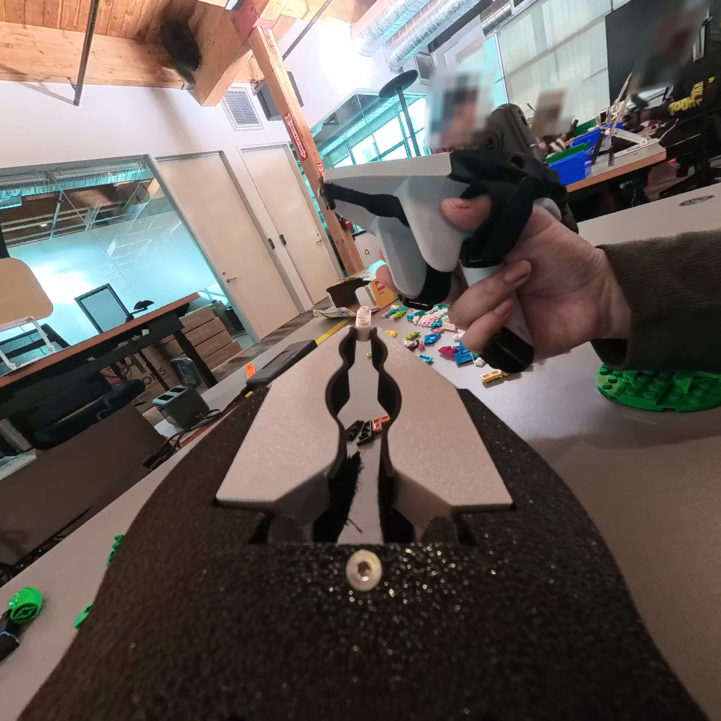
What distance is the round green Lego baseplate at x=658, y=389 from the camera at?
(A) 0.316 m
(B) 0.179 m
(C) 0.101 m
(B)
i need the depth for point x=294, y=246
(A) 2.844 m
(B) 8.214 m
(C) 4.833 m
(C)
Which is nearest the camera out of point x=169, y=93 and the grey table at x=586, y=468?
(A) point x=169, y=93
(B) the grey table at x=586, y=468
(B)
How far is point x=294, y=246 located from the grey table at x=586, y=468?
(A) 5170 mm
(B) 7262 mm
(A)
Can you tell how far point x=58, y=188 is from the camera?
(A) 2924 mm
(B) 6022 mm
(A)
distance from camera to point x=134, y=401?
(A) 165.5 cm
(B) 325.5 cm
(B)
